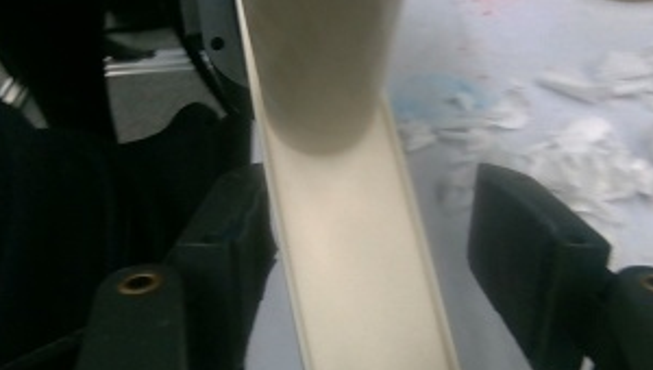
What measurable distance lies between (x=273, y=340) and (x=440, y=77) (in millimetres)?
184

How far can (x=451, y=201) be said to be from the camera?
22.9 cm

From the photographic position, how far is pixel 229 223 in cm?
8.0

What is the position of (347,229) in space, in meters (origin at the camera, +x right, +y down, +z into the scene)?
(0.004, 0.008, 0.086)

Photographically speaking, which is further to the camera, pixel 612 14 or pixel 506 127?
pixel 612 14

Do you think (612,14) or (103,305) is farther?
(612,14)

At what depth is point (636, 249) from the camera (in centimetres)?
20.7

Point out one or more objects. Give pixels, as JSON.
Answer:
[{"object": "handle", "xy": [327, 25]}]

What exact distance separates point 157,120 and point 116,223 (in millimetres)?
1048

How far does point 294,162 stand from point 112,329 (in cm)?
4.4

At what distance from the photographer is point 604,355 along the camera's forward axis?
7.2 centimetres

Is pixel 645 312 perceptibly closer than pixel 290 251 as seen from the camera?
Yes

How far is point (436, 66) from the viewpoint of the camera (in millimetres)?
293

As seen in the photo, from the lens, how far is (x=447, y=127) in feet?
0.850

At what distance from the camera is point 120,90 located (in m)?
1.307

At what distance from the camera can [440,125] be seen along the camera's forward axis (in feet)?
0.857

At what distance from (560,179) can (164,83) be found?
1.254 m

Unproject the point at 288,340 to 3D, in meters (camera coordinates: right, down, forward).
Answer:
(-0.015, 0.063, 0.193)
